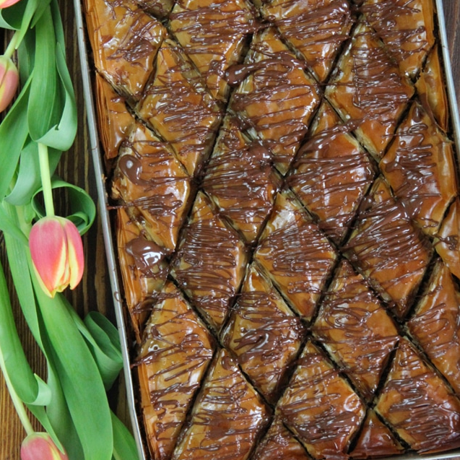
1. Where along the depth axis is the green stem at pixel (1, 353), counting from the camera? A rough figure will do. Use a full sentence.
Along the camera's viewing axis, the green stem at pixel (1, 353) is 0.64 m out.
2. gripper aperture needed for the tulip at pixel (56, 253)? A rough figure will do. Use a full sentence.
In reality, the tulip at pixel (56, 253) is 0.03 m wide.
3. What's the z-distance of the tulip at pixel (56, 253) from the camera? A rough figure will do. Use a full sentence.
The tulip at pixel (56, 253) lies at roughly 0.60 m from the camera.
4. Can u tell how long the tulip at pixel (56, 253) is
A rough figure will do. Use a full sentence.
Physically, the tulip at pixel (56, 253) is about 0.05 m in length.
